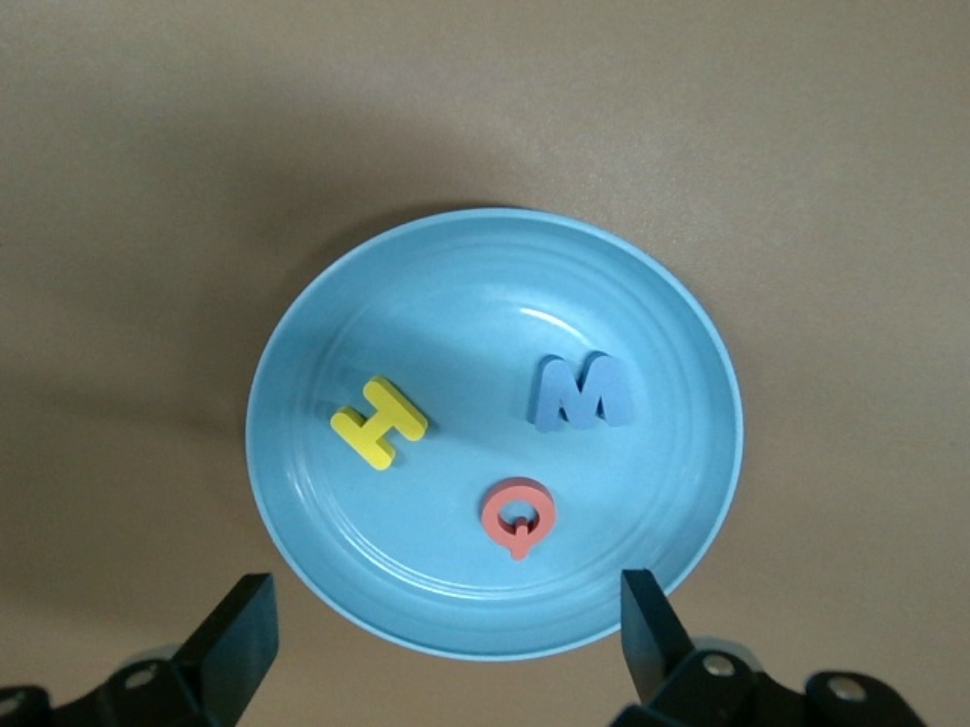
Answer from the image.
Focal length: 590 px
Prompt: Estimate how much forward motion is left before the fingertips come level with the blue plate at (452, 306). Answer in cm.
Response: 8.0 cm.

